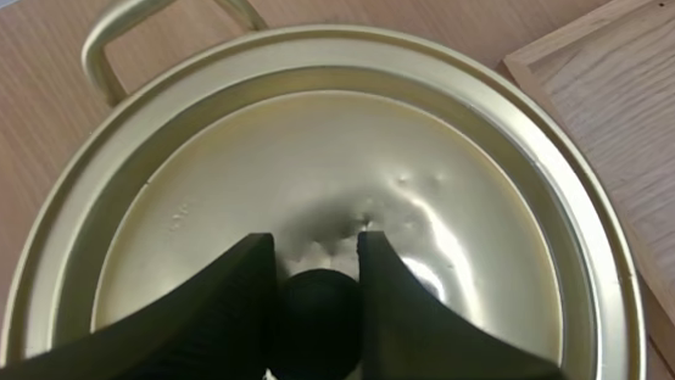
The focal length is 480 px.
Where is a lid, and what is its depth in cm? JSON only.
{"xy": [313, 135], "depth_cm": 14.2}
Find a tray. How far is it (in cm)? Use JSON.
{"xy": [647, 79], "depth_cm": 21.5}
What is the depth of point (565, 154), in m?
0.140
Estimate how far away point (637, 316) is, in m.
0.130
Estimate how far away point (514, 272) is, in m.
0.135
